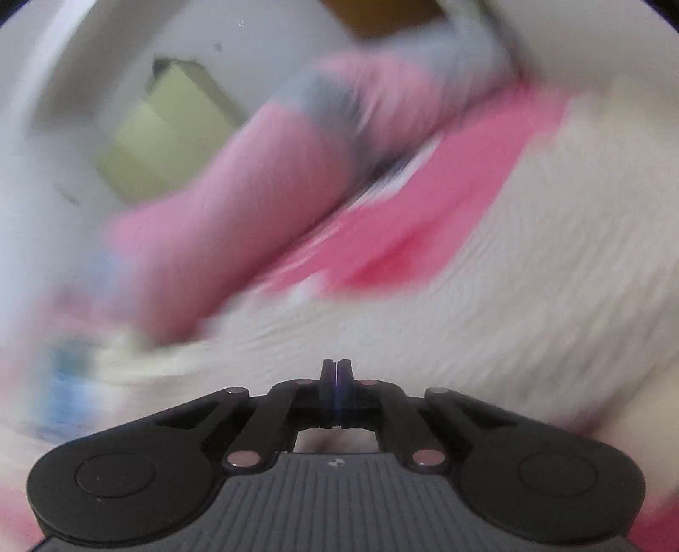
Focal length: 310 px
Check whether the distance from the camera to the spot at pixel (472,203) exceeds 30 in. No.
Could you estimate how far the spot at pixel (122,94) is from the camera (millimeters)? 1724
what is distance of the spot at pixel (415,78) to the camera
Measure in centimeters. 51.7
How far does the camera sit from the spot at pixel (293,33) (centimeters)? 159.0
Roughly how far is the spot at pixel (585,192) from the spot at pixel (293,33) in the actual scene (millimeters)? 2273
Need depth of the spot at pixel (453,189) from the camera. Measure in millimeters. 384
